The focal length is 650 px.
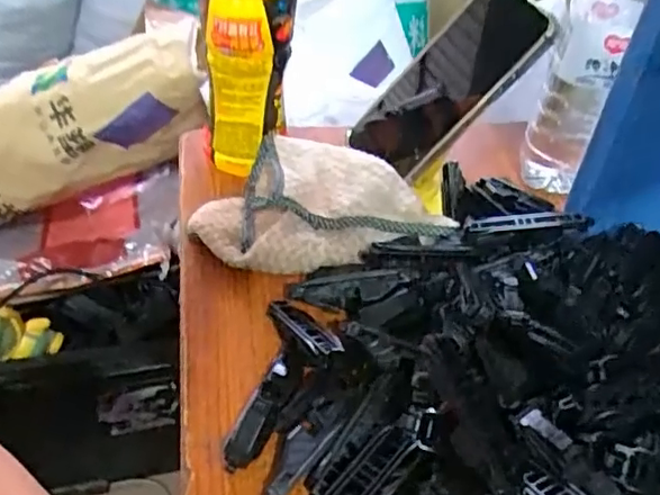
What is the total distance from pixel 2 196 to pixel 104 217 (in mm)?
170

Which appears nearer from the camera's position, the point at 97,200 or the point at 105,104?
the point at 105,104

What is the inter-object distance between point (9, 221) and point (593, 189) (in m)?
0.72

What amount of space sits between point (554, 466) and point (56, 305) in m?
0.68

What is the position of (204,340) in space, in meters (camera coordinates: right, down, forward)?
(-0.079, 0.058, 0.409)

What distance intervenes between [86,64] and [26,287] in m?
0.27

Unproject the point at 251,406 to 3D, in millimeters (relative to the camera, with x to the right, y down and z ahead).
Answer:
(-44, 88, 363)

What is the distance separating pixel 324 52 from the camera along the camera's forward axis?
3.850ft

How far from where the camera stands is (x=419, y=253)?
1.410 feet

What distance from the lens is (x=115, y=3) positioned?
114.9cm

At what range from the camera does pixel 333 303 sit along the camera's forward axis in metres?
0.42

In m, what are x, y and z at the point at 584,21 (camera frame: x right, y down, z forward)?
(0.181, -0.161, 0.459)

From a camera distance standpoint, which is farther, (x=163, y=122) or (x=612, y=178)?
(x=163, y=122)

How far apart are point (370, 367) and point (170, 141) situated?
1.650 ft

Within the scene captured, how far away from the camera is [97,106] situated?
73.3 centimetres

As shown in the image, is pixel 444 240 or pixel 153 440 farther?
pixel 153 440

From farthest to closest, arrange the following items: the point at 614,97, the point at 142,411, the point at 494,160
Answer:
1. the point at 142,411
2. the point at 494,160
3. the point at 614,97

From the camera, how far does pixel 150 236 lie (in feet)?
2.59

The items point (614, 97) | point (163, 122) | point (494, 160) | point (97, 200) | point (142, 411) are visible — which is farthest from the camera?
point (97, 200)

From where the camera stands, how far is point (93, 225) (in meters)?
0.94

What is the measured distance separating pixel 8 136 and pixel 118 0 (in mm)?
491

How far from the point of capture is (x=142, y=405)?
32.64 inches

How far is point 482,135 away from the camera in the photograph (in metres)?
0.60
